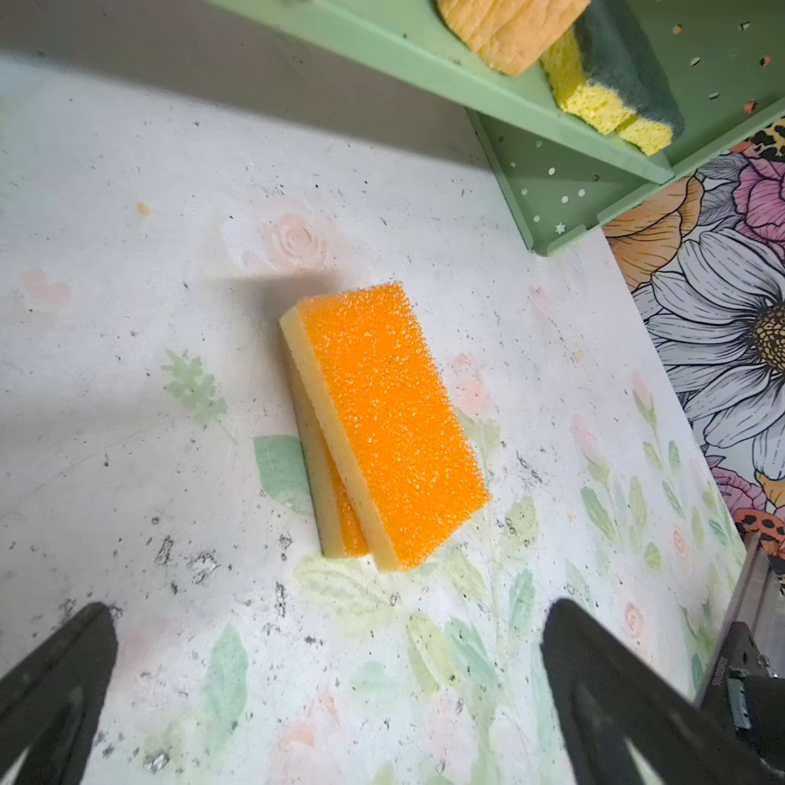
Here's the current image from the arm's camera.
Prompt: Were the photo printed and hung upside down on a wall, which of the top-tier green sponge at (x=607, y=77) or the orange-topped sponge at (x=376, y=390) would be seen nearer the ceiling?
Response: The orange-topped sponge.

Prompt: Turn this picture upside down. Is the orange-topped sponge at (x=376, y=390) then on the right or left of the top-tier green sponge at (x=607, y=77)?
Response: Right.

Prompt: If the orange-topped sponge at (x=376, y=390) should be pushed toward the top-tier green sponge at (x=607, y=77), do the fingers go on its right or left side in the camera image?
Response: Left.

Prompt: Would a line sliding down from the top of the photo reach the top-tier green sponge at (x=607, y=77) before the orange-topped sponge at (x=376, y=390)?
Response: Yes.

